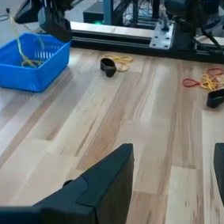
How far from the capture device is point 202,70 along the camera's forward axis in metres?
0.563

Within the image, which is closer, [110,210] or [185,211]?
[110,210]

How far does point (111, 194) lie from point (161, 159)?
0.988 feet

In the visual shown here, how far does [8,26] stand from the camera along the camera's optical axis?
3.319 m

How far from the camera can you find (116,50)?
64.8 cm

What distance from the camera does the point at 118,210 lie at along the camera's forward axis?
78 millimetres

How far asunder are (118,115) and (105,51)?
26.0cm

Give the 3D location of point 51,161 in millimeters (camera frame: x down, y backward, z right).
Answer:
(68, -367, -80)

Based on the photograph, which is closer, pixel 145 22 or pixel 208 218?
pixel 208 218

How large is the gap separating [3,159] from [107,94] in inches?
8.20

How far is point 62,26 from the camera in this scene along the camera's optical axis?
407mm

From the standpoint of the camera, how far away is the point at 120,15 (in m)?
2.057

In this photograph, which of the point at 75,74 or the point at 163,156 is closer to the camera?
the point at 163,156

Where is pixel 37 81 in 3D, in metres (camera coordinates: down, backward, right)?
(-0.054, -0.487, -0.130)

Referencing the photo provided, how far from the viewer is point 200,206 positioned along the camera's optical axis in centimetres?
29.4

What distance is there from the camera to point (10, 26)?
10.845 feet

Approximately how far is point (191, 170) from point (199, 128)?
0.307ft

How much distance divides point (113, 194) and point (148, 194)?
0.258 m

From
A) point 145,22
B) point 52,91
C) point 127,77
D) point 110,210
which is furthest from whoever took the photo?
point 145,22

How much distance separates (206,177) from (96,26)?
58.1 cm

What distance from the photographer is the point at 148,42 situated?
0.666 metres

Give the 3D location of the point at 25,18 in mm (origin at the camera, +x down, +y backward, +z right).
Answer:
(-159, -464, -144)

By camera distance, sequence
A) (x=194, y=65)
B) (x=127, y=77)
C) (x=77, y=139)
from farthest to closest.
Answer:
1. (x=194, y=65)
2. (x=127, y=77)
3. (x=77, y=139)
